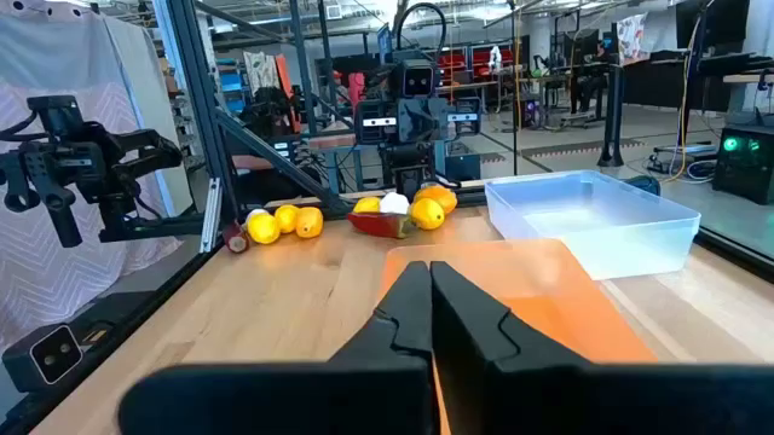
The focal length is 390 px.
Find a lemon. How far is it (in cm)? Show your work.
Location: (428, 215)
Endpoints: (410, 213), (444, 213)
Size in the image = 444 − 410 = 34 px
Actual size ≈ 5.7 cm
Distance from the camera = focal length × actual size / size in the image = 390 × 5.7 / 34 = 65.4 cm
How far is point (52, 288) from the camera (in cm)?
222.6
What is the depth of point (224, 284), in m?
0.561
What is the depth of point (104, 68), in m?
2.800
